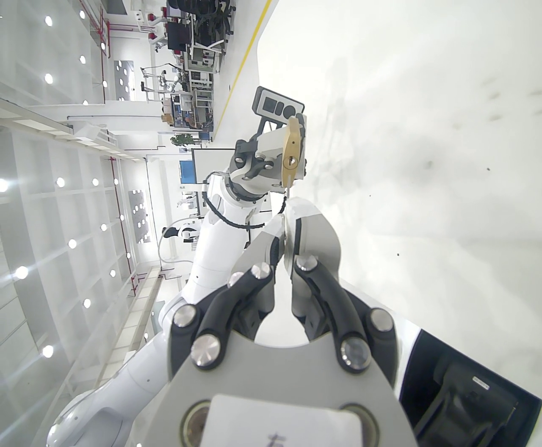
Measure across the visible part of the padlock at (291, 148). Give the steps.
Real size ≈ 5.7 cm
Opposite edges: (288, 188), (294, 116)
Apparent size = √((294 − 288)² + (188 − 116)²) = 72 px
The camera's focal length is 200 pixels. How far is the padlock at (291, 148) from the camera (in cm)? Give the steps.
Distance from the camera = focal length × real size ÷ apparent size = 200 × 5.7 ÷ 72 = 15.8 cm
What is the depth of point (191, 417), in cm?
5.0
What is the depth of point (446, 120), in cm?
17.2
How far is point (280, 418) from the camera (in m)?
0.048
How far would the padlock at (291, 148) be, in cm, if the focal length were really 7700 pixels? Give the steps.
Distance from the camera = focal length × real size ÷ apparent size = 7700 × 5.7 ÷ 72 = 609.6 cm
